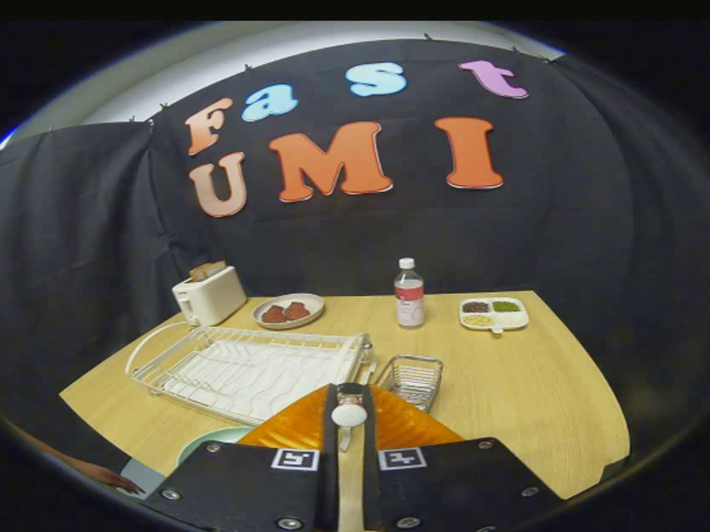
What distance separates the bottle at (409, 294) from the wooden table at (521, 392)? Give it in centimeters. Roughly is fine.
31 cm
Find the depth of pixel (499, 104). Give it in centimeters. Roughly is fine.
54 cm
So how far away from us is the white dish rack at (249, 368) in this picture? Give it in centimeters. Roughly is fine.
44 cm
Work out how much farther the divided tray at (493, 314) lies from the camera than the wooden table at (521, 392) does. Give it in centimeters. Roughly is fine.
21 cm
Tell me: pixel (226, 168) or pixel (197, 361), which is nearer the camera?
pixel (197, 361)
